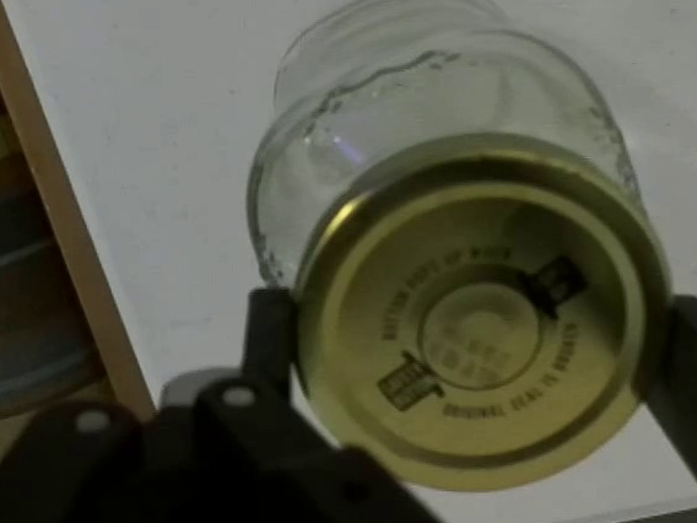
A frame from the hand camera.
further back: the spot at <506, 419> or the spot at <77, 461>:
the spot at <506, 419>
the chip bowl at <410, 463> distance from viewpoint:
can't see any chip bowl
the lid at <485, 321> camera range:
16 centimetres
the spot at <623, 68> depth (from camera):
31 centimetres
